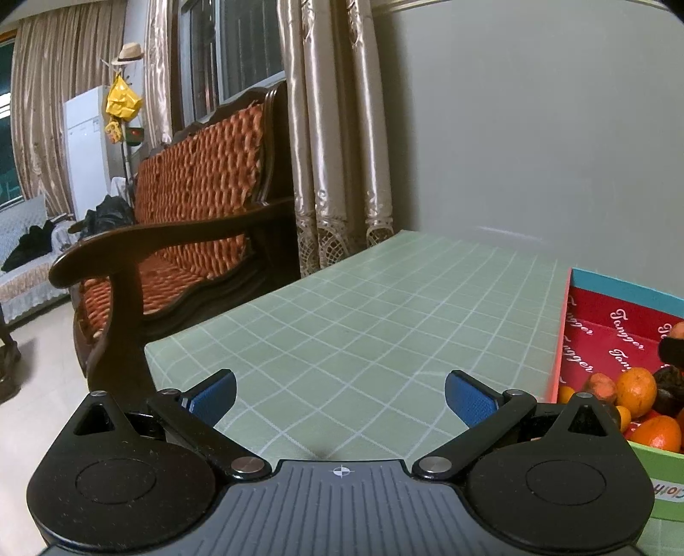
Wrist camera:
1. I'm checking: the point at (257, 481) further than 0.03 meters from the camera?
yes
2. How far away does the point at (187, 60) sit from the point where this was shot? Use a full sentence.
In this image, the depth of the point at (187, 60) is roughly 1.344 meters.
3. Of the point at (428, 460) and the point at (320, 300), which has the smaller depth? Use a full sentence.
In the depth comparison of the point at (428, 460) and the point at (320, 300), the closer one is the point at (428, 460).
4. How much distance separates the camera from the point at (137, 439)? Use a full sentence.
The range from the camera to the point at (137, 439) is 0.061 meters.
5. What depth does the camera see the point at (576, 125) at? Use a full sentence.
Seen from the camera, the point at (576, 125) lies at a depth of 0.381 meters.
